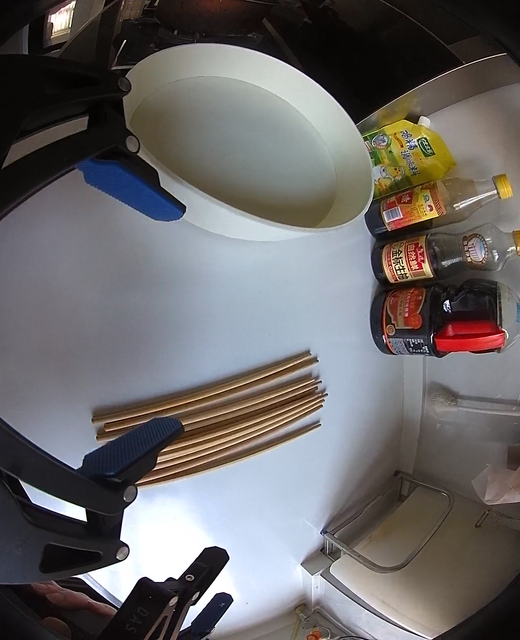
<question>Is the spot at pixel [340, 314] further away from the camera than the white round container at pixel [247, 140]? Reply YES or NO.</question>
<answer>YES</answer>
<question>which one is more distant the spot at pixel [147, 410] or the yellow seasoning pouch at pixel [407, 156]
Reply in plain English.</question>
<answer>The yellow seasoning pouch at pixel [407, 156] sits farther back.</answer>
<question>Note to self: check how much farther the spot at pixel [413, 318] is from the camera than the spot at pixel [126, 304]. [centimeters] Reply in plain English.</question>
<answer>Just about 6.9 cm.</answer>
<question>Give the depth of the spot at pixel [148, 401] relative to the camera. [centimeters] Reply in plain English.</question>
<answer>19.5 cm, roughly.</answer>
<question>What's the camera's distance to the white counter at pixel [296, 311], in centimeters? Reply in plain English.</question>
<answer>About 26.7 cm.</answer>
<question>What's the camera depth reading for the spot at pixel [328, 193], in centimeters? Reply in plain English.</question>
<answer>That's 26.7 cm.</answer>
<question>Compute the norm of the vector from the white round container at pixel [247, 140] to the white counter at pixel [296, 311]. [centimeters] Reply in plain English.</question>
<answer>My estimate is 20.5 cm.</answer>
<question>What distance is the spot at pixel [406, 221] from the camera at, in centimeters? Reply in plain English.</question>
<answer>About 27.3 cm.</answer>
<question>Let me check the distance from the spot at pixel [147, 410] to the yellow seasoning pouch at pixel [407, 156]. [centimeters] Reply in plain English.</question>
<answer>Close to 49.5 cm.</answer>
